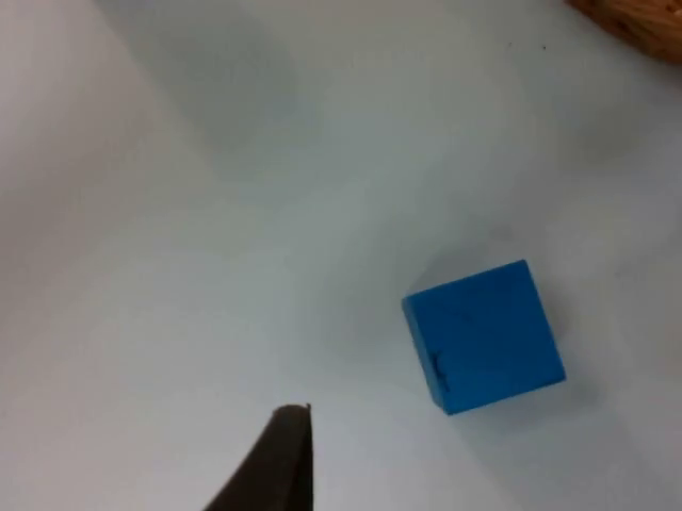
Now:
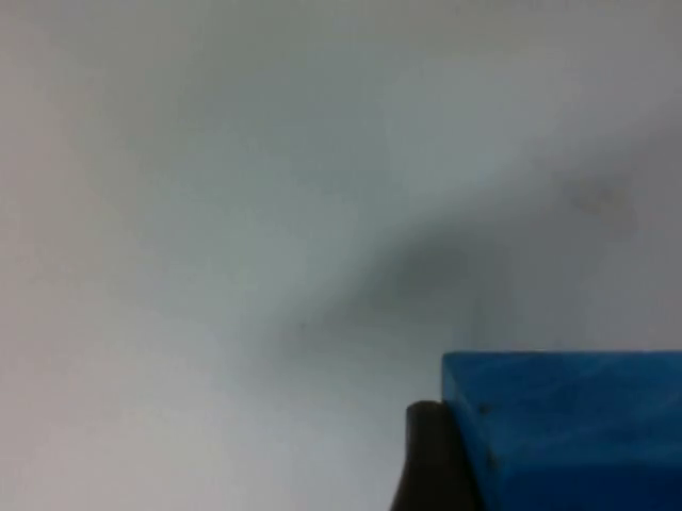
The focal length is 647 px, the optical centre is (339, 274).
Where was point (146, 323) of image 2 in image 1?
[285, 308]
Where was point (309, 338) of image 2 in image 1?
[371, 308]
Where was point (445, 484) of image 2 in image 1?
on the gripper
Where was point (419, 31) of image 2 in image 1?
[411, 151]
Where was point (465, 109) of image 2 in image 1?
[438, 185]
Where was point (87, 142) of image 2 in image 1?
[252, 218]
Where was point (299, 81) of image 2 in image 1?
[355, 179]
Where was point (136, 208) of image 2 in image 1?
[278, 249]
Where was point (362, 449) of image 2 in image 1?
[405, 367]
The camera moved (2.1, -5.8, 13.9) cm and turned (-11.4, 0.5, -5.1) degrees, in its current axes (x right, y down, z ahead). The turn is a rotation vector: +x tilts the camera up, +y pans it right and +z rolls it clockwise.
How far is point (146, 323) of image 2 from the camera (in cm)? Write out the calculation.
In image 1: (285, 308)
Lens distortion: small
Without the rotation = (285, 308) rotated by (11.4, -0.5, 5.1) degrees = (282, 173)
Shift in y = 173 − 323 = -150 px
Pixels from centre = 173 − 274 = -101 px
Depth = (focal length × move down − pixels from centre × move ahead) / shift = (647 × (-5.8) − (-101) × 13.9) / (-150) = (-3752.6 − (-1403.9)) / (-150) = -2348.7 / (-150) = 15.7 cm
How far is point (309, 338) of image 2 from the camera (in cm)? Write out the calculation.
In image 1: (371, 308)
Lens distortion: small
Without the rotation = (371, 308) rotated by (11.4, -0.5, 5.1) degrees = (368, 181)
Shift in y = 181 − 338 = -157 px
Pixels from centre = 181 − 274 = -93 px
Depth = (focal length × move down − pixels from centre × move ahead) / shift = (647 × (-5.8) − (-93) × 13.9) / (-157) = (-3752.6 − (-1292.7)) / (-157) = -2459.9 / (-157) = 15.7 cm
